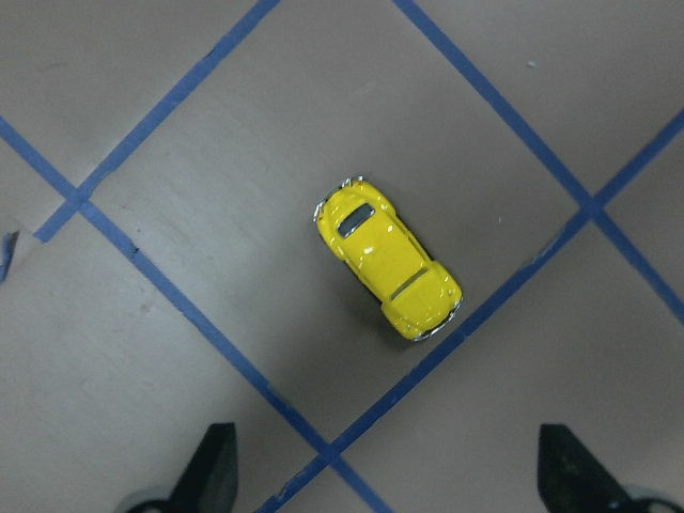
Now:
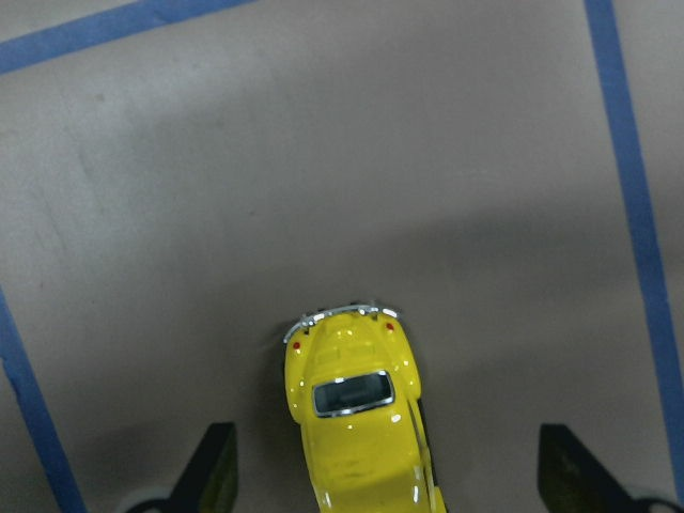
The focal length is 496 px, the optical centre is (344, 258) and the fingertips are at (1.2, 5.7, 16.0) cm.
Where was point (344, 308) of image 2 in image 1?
[336, 191]
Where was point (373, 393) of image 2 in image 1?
[364, 214]
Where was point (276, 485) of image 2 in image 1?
[347, 305]
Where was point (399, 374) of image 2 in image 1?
[374, 201]
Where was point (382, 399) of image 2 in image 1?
[369, 214]
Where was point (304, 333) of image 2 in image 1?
[321, 212]
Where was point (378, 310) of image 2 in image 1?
[351, 179]
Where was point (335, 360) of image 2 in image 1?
[339, 211]
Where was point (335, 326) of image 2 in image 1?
[333, 198]
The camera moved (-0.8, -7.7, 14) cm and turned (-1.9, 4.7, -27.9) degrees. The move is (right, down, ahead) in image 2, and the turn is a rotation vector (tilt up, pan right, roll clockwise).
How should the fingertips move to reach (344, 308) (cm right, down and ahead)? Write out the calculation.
Same point in image 1: (336, 191)
Lens distortion: small
Corrected for the turn = (336, 191) rotated by (1.9, -4.7, 27.9) degrees = (333, 169)
Shift in y = 169 - 308 = -139 px
Pixels from centre = 169 - 258 = -89 px
Depth = (focal length · move down - pixels from centre · move ahead) / shift = (496 · (-7.7) - (-89) · 14) / (-139) = (-3819.2 - (-1246)) / (-139) = -2573.2 / (-139) = 18.5 cm
Right of the camera = (x - centre x) · depth / focal length = (344 - 344) · 18.5 / 496 = 0.0 cm
Down from the camera = (y - centre y) · depth / focal length = (308 - 258) · 18.5 / 496 = 1.9 cm
Offset = (right, down, depth) - fingertips = (0.0, 1.9, 18.5) - (1.2, 5.7, 16.0) = (-1.2, -3.8, 2.5) cm
Would closing now pinch that exact spot? no
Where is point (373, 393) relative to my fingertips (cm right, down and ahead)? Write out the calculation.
Same point in image 1: (364, 214)
Lens distortion: small
Corrected for the turn = (364, 214) rotated by (1.9, -4.7, 27.9) degrees = (347, 203)
Shift in y = 203 - 393 = -190 px
Pixels from centre = 203 - 258 = -55 px
Depth = (focal length · move down - pixels from centre · move ahead) / shift = (496 · (-7.7) - (-55) · 14) / (-190) = (-3819.2 - (-770)) / (-190) = -3049.2 / (-190) = 16.0 cm
Right of the camera = (x - centre x) · depth / focal length = (373 - 344) · 16.0 / 496 = 0.9 cm
Down from the camera = (y - centre y) · depth / focal length = (393 - 258) · 16.0 / 496 = 4.4 cm
Offset = (right, down, depth) - fingertips = (0.9, 4.4, 16.0) - (1.2, 5.7, 16.0) = (-0.3, -1.3, 0.0) cm
Would closing now pinch that exact spot? maybe
